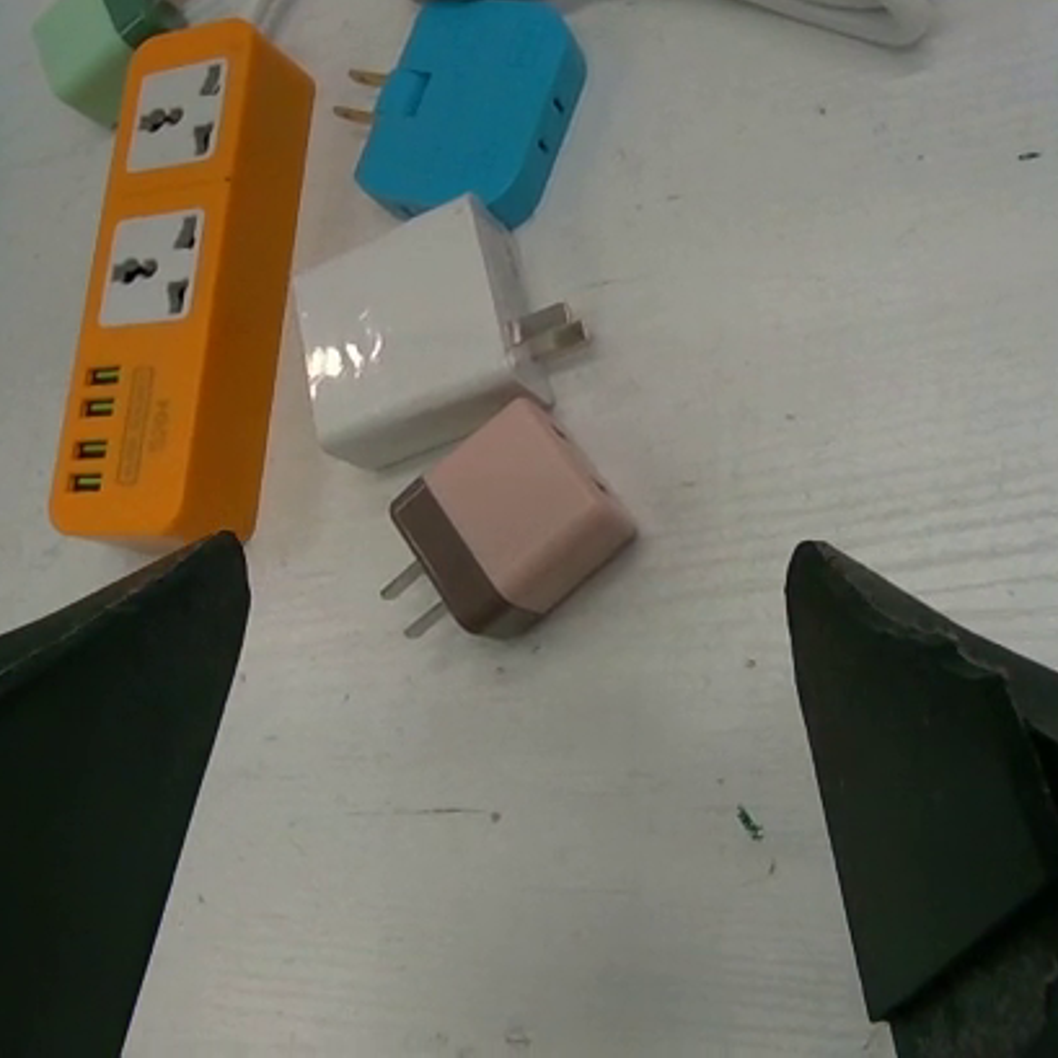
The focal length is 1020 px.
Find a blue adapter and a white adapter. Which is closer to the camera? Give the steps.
Blue adapter: at (472, 115), depth ≈ 28.0 cm
White adapter: at (428, 340), depth ≈ 25.3 cm
Depths: 25.3 < 28.0
Closer to the camera: white adapter
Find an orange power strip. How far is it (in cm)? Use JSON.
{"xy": [190, 267], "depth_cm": 28.6}
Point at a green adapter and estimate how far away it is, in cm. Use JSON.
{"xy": [122, 3], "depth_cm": 33.4}
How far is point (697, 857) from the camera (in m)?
0.226
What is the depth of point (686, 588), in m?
0.242
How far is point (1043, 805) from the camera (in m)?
0.074
